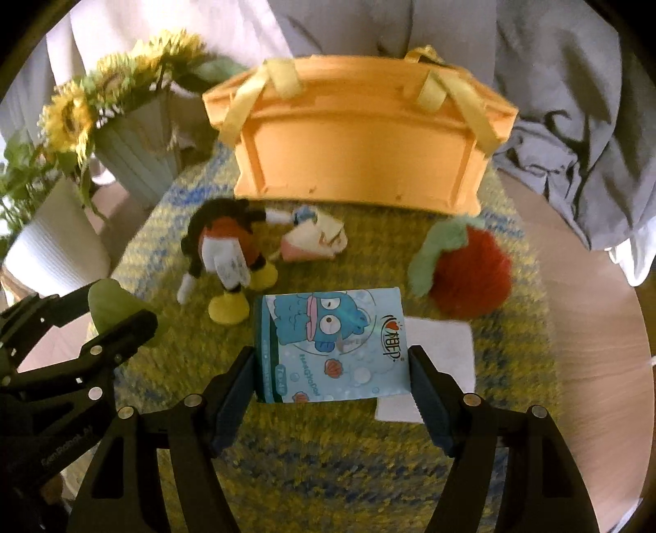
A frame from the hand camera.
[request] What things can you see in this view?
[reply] Blue cartoon packet, soft toys, orange bin, sunflowers, plant pots, woven cloth, white sheet, grey fabric, table
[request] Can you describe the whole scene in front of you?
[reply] Your black gripper is around a light blue packet with a cartoon character on it, above a table covered with a blue and yellow woven cloth. Soft toys and a white piece of cloth or paper lie nearby, with an orange bin with yellow handles behind them. Potted sunflowers stand to the left, and grey fabric hangs in the background.
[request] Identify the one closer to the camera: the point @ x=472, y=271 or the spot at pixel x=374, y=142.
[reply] The point @ x=472, y=271.
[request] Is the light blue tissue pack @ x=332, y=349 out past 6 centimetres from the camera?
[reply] Yes.
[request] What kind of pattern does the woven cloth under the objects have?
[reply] It has a mottled woven pattern with bands of blue and mustard yellow.
